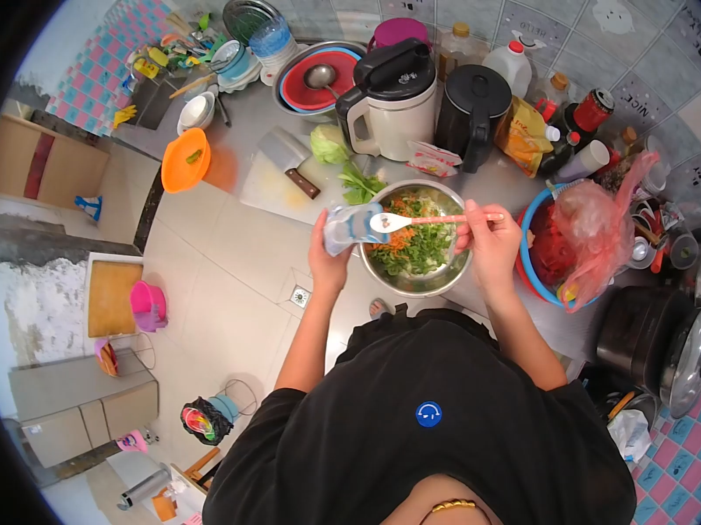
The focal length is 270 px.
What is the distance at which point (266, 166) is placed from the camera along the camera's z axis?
72.9 cm

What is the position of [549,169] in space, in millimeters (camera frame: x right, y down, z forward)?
(514, -250, 532)

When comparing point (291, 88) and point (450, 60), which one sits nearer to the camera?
point (450, 60)

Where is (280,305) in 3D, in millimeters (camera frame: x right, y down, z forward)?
(-418, 251, 1558)

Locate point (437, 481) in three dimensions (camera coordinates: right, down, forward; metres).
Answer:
(0.057, 0.159, 0.138)

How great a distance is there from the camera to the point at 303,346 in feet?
1.421

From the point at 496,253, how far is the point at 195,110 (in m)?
1.054

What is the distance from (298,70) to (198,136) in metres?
0.431

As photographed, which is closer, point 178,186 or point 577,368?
point 577,368

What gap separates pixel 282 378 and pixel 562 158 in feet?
2.545

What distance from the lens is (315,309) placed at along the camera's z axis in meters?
0.446

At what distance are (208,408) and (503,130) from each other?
181.2 centimetres

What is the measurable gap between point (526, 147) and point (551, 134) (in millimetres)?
123

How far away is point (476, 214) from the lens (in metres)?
0.297

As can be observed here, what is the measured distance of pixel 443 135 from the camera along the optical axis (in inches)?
21.68

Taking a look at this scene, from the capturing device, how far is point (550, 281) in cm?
45.9

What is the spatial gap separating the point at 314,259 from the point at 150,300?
2.007m

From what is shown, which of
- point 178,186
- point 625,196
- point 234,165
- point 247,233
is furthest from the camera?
point 247,233

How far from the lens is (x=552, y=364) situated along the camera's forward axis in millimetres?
279

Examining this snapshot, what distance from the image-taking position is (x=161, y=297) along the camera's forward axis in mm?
1845

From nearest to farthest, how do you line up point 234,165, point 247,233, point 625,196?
point 625,196 < point 234,165 < point 247,233

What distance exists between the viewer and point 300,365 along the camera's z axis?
0.418 m

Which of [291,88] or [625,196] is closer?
[625,196]
